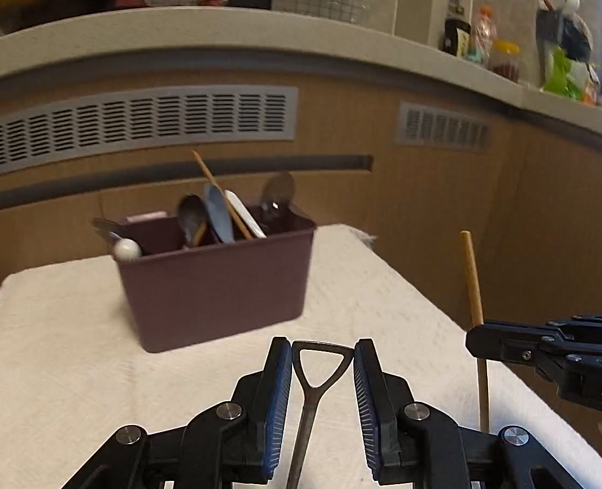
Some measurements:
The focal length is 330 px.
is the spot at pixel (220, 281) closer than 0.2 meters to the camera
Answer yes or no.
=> no
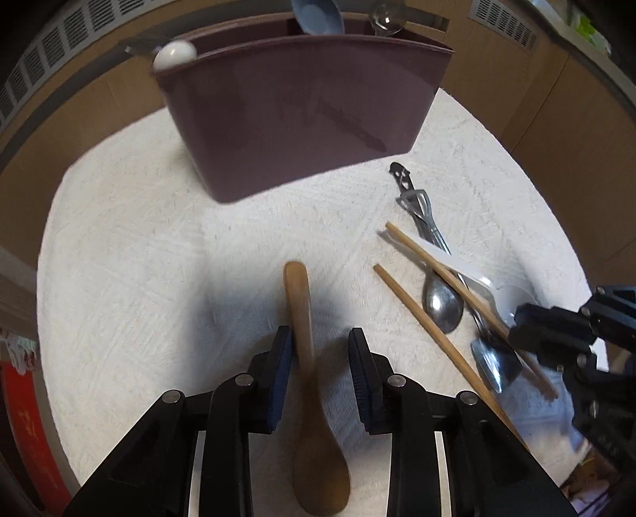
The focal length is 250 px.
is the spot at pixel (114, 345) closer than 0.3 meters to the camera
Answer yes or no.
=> yes
